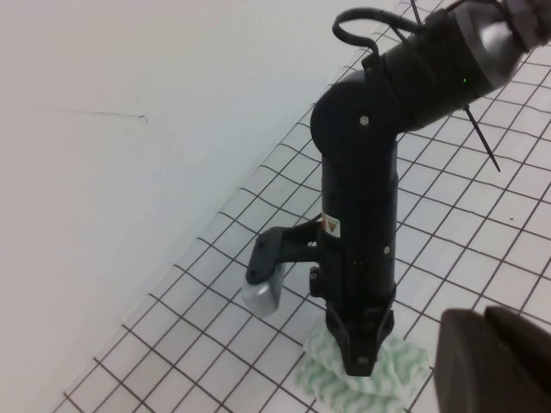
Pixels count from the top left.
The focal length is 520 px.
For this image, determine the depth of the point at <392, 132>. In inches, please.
13.4 in from the camera.
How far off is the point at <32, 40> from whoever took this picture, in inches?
It's 17.7 in away.
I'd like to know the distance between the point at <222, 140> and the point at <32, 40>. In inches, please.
I get 11.0 in.
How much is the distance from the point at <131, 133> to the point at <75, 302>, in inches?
About 7.6 in, straight-line.
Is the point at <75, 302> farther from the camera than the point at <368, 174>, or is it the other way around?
The point at <75, 302> is farther.
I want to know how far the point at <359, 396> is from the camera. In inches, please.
About 20.5 in.
